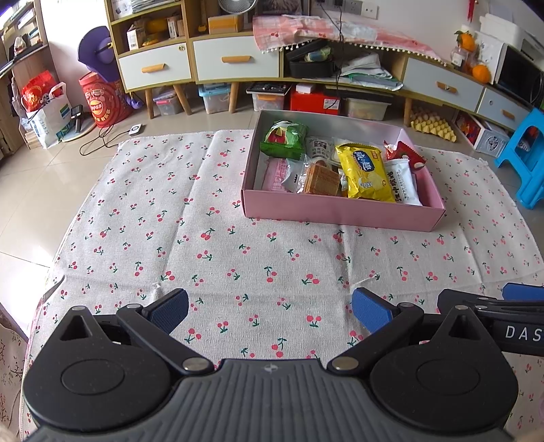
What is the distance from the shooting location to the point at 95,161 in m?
0.95

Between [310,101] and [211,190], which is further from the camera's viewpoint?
[310,101]

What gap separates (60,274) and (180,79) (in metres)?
1.01

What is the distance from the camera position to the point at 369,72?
0.85 metres

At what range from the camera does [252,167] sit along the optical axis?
0.29 meters

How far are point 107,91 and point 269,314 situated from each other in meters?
1.41

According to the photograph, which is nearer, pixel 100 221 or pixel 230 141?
pixel 100 221

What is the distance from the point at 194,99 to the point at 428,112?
1261 mm

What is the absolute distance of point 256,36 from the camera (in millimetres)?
767

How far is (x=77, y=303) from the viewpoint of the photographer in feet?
0.74

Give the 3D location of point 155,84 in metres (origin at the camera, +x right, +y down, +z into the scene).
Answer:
(-0.529, -0.677, 0.940)

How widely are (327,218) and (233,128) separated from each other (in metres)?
0.88

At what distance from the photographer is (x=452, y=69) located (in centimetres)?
72.3

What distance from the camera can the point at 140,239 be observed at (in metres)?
0.28

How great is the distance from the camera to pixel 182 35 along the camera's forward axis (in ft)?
2.74

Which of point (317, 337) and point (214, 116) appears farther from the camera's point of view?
point (214, 116)

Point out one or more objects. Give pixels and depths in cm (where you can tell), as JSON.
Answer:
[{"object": "green packet", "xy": [284, 136], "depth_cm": 30.7}, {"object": "clear-wrapped wafer pack", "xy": [321, 179]}, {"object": "pink box", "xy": [340, 213], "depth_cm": 27.3}, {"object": "cherry-print cloth", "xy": [211, 238], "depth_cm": 28.0}, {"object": "tiled floor", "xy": [31, 190]}]

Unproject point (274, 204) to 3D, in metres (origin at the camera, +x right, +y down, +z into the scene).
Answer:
(0.005, -0.029, 0.272)
